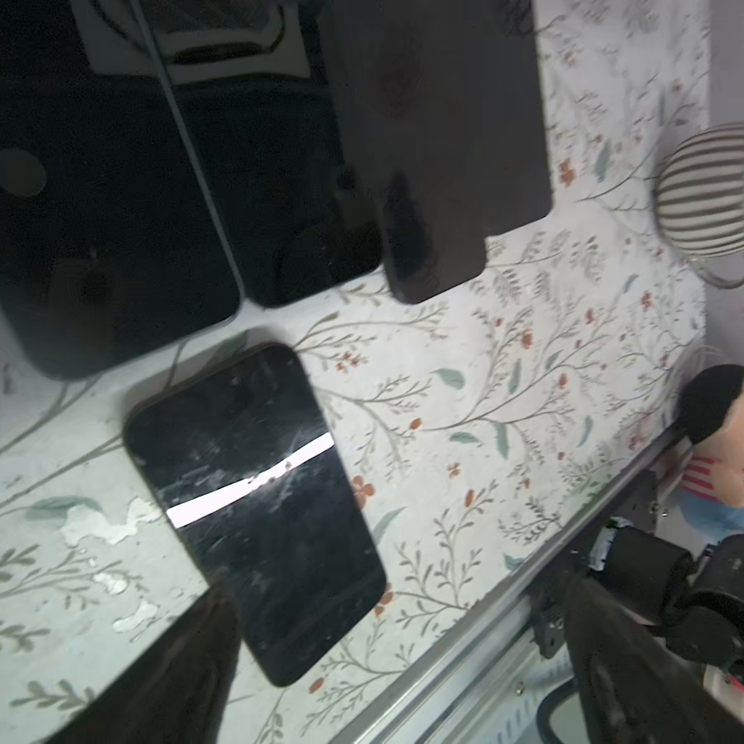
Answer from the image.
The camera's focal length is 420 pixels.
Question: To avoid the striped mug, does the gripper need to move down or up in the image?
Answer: Down.

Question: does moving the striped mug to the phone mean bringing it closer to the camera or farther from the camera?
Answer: Closer.

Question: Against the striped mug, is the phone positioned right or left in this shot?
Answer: Left.

